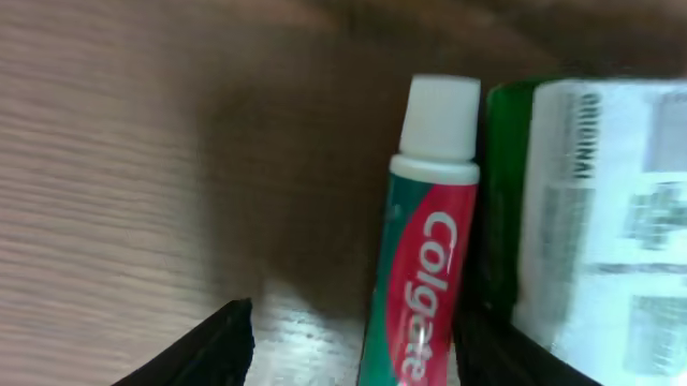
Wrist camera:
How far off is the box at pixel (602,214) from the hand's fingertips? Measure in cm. 6.7 cm
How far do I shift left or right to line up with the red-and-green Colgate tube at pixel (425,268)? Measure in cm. 2.0 cm right
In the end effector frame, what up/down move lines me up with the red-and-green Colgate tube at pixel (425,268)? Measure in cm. 2.0 cm up
